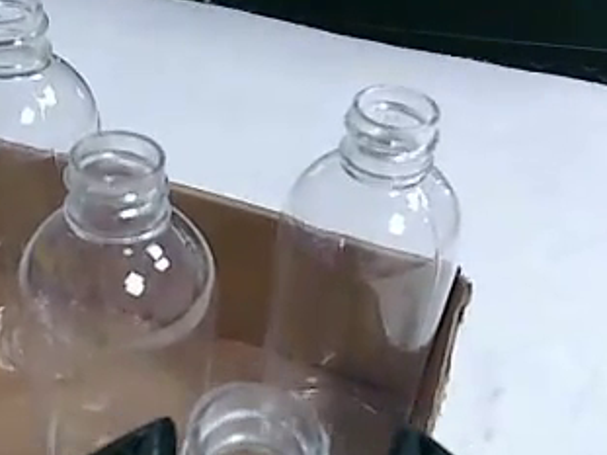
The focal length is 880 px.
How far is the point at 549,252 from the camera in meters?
0.37

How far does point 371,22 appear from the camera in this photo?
0.61 meters

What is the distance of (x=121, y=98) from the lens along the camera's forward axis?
0.43 metres

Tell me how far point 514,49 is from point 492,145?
19.6cm

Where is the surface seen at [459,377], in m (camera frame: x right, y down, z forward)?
(0.053, 0.051, 0.305)

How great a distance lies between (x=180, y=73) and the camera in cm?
45.4

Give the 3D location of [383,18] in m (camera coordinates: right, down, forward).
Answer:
(0.051, -0.137, 0.610)

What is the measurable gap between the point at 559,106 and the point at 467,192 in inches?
3.88

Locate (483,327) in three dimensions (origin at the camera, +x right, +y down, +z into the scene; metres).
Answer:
(0.064, 0.036, 0.327)

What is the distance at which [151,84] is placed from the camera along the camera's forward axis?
1.448ft

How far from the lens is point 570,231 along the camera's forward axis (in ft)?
1.25

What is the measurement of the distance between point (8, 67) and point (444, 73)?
32.3 centimetres

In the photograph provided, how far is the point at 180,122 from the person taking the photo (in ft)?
1.36

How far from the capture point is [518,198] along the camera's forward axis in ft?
1.30

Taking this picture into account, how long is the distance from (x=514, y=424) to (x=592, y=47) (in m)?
0.37

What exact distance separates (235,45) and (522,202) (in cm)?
17.9

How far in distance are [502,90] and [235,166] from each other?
0.524 feet

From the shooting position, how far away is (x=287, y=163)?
398 millimetres
